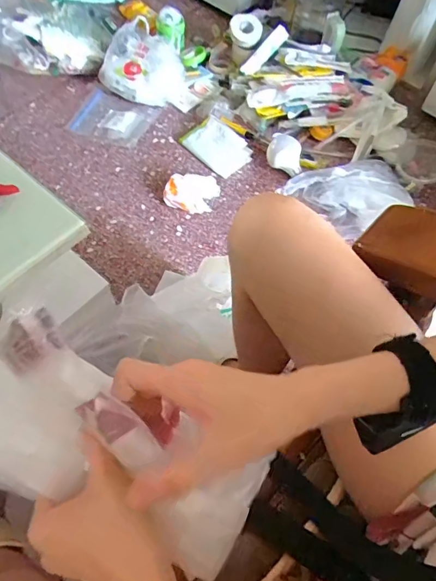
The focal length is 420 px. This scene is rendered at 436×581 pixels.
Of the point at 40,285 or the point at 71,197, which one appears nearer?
the point at 40,285

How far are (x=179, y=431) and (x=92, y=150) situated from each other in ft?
3.74

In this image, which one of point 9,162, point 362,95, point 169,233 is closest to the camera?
point 9,162

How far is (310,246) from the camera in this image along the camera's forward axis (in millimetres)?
420

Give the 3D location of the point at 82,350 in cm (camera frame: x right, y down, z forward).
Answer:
(-18.7, 8.2, 58.0)

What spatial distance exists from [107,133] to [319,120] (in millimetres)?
663

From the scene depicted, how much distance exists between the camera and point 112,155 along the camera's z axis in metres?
1.23

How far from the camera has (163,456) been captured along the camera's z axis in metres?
0.28

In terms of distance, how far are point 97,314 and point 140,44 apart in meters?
0.98

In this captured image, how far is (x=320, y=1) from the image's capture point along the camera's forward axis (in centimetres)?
148.9

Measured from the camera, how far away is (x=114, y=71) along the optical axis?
4.166 ft

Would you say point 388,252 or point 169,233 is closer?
point 388,252

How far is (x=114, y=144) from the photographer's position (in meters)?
1.25

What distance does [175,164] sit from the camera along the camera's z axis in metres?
1.24

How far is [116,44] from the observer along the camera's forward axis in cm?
123.4

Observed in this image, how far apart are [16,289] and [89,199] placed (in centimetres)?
62.3

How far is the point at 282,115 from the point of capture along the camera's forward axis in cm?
132.6

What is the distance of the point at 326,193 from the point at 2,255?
0.91 meters

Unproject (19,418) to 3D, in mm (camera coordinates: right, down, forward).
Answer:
(-142, 91, 301)

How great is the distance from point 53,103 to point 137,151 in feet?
1.26

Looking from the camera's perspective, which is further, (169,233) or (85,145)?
(85,145)

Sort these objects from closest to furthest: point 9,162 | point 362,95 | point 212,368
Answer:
point 212,368
point 9,162
point 362,95

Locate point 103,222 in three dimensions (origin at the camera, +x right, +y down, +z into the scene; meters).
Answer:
(-0.301, -0.180, 1.103)
